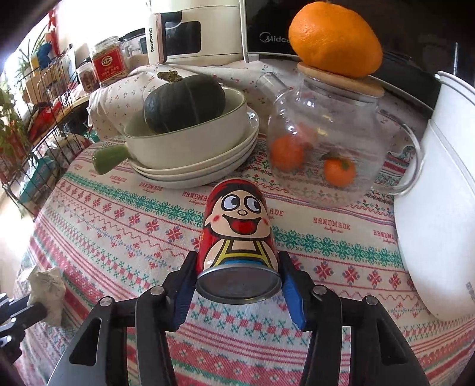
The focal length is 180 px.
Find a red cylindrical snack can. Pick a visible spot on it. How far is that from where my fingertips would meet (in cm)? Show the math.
Where the fingertips would meet: pixel (240, 259), depth ~ 12.9 cm
Red cylindrical snack can: pixel (238, 260), depth ~ 8.7 cm
Ahead = object depth - fingertip depth = 8.7 - 12.9 = -4.2 cm
Right of the fingertips ~ -0.1 cm
Down from the fingertips ~ -1.1 cm
Total distance = sqrt(ahead**2 + right**2 + down**2) = sqrt((-4.2)**2 + (-0.1)**2 + (-1.1)**2) = 4.3 cm
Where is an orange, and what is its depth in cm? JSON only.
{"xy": [338, 170], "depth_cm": 17.6}
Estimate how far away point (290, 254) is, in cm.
15.0
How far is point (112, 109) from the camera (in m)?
0.322
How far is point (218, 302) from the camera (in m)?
0.106
